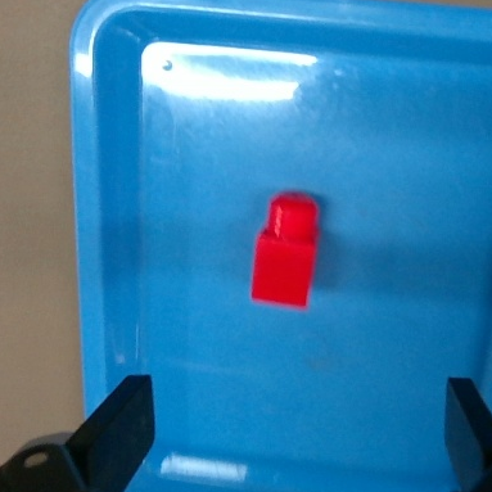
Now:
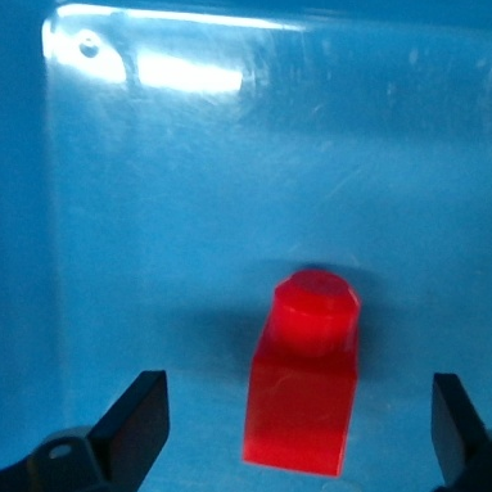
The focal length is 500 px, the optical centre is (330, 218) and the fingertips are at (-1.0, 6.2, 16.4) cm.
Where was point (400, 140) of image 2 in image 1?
[342, 118]
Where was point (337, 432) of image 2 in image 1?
[304, 278]
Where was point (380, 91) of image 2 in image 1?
[330, 90]
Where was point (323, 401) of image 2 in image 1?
[296, 260]
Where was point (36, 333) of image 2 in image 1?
[131, 236]
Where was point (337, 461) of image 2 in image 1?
[305, 297]
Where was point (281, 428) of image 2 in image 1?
[274, 276]
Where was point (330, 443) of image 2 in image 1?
[301, 284]
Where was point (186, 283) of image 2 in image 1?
[219, 203]
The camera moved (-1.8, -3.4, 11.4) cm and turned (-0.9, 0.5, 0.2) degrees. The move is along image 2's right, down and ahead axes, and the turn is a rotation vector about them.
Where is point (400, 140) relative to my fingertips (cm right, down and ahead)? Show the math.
Same point in image 1: (342, 118)
Lens distortion: small
Without the rotation = (342, 118) rotated by (0.9, -0.5, -0.2) degrees = (337, 110)
Disparity in x = 337 - 400 = -63 px
Pixels from centre = 337 - 330 = 7 px
Depth = (focal length * move right - pixels from centre * move ahead) / disparity = (500 * (-1.8) - 7 * 11.4) / (-63) = (-900 - 79.8) / (-63) = -979.8 / (-63) = 15.6 cm
Right of the camera = (x - centre x) * depth / focal length = (400 - 330) * 15.6 / 500 = 2.2 cm
Down from the camera = (y - centre y) * depth / focal length = (140 - 218) * 15.6 / 500 = -2.4 cm
From the fingertips = (right, down, depth) - fingertips = (2.2, -2.4, 15.6) - (-1.0, 6.2, 16.4) = (3.2, -8.6, -0.8) cm
Between the fingers? no
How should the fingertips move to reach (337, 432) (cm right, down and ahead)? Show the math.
Same point in image 1: (304, 278)
Lens distortion: small
Without the rotation = (304, 278) rotated by (0.9, -0.5, -0.2) degrees = (300, 270)
Disparity in y = 270 - 432 = -162 px
Pixels from centre = 270 - 218 = 52 px
Depth = (focal length * move down - pixels from centre * move ahead) / disparity = (500 * (-3.4) - 52 * 11.4) / (-162) = (-1700 - 592.8) / (-162) = -2292.8 / (-162) = 14.2 cm
Right of the camera = (x - centre x) * depth / focal length = (337 - 330) * 14.2 / 500 = 0.2 cm
Down from the camera = (y - centre y) * depth / focal length = (432 - 218) * 14.2 / 500 = 6.1 cm
From the fingertips = (right, down, depth) - fingertips = (0.2, 6.1, 14.2) - (-1.0, 6.2, 16.4) = (1.2, -0.1, -2.2) cm
Between the fingers? yes
